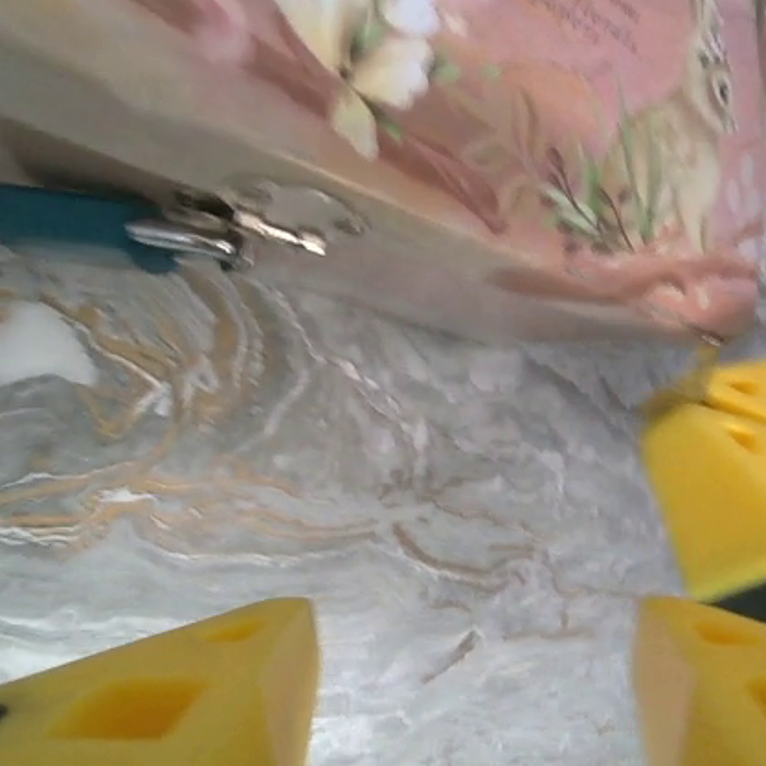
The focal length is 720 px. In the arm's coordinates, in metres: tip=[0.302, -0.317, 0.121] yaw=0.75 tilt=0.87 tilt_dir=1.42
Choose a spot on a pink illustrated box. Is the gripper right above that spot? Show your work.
Pink illustrated box: at (535, 100)
Going straight down, the gripper lands at: (175, 529)
Gap right in the image: about 0.029 m
Gap up in the image: about 0.084 m
Image right, in the arm's axes = (cos(yaw), sin(yaw)) = (cos(0.75), sin(0.75)) = (0.732, 0.682)
Image up, in the arm's axes = (-sin(yaw), cos(yaw)) = (-0.682, 0.732)
Move = gap right * image right + gap up * image up = 0.029 * (0.732, 0.682) + 0.084 * (-0.682, 0.732) = (-0.036, 0.081) m
Goal = tip + move = (0.302, -0.317) + (-0.036, 0.081) = (0.266, -0.236) m
Distance to move = sqrt((-0.036)^2 + 0.081^2) = 0.089 m
Lined up (within 0.02 m)? 0.089 >= 0.02, so no
